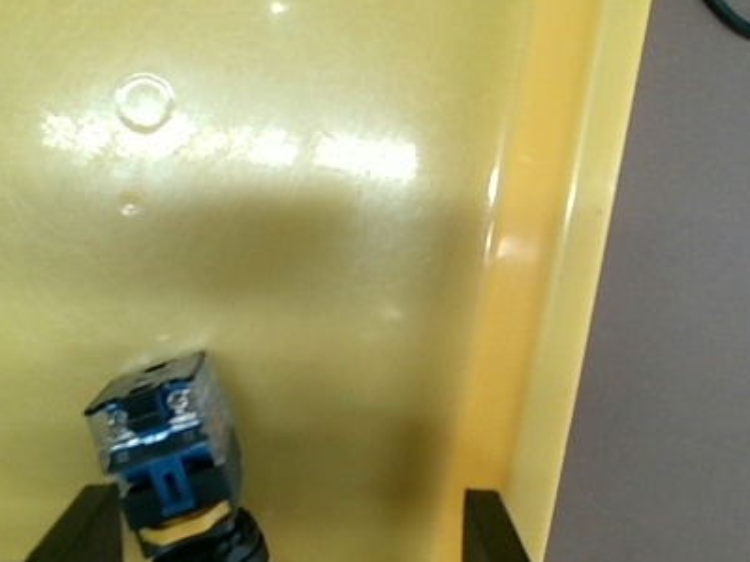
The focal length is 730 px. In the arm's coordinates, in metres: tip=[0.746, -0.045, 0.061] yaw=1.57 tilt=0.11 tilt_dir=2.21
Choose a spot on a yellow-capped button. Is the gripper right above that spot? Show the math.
Yellow-capped button: at (181, 506)
Spot straight below the gripper: (290, 439)
Error right in the image ≈ -0.029 m
Error up in the image ≈ -0.005 m
Image right, in the arm's axes = (cos(yaw), sin(yaw)) = (cos(1.57), sin(1.57)) = (0.001, 1.000)
Image up, in the arm's axes = (-sin(yaw), cos(yaw)) = (-1.000, 0.001)
Move = error right * image right + error up * image up = -0.029 * (0.001, 1.000) + (-0.005) * (-1.000, 0.001) = (0.005, -0.029) m
Target = tip + move = (0.746, -0.045) + (0.005, -0.029) = (0.751, -0.074) m
Length of the move = sqrt(0.005^2 + (-0.029)^2) = 0.029 m
Lined up (within 0.02 m)? 0.029 >= 0.02, so no
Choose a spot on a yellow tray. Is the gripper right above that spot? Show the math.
Yellow tray: at (305, 83)
Spot straight below the gripper: (290, 439)
Error right in the image ≈ 0.006 m
Error up in the image ≈ 0.108 m
Image right, in the arm's axes = (cos(yaw), sin(yaw)) = (cos(1.57), sin(1.57)) = (0.001, 1.000)
Image up, in the arm's axes = (-sin(yaw), cos(yaw)) = (-1.000, 0.001)
Move = error right * image right + error up * image up = 0.006 * (0.001, 1.000) + 0.108 * (-1.000, 0.001) = (-0.108, 0.006) m
Target = tip + move = (0.746, -0.045) + (-0.108, 0.006) = (0.638, -0.039) m
Length of the move = sqrt((-0.108)^2 + 0.006^2) = 0.108 m
Lined up (within 0.02 m)? 0.108 >= 0.02, so no
